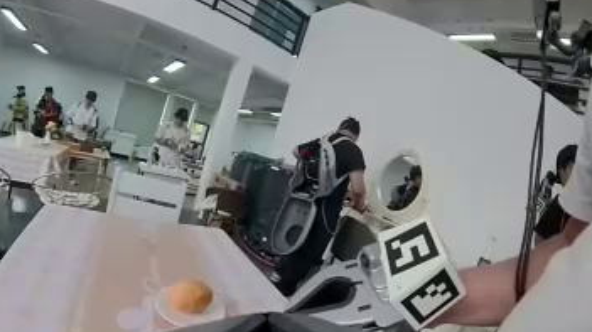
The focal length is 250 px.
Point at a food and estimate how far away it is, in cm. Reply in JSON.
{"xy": [188, 295], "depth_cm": 48.2}
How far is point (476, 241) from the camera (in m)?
1.798
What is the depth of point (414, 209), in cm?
224.1
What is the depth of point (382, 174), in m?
2.594
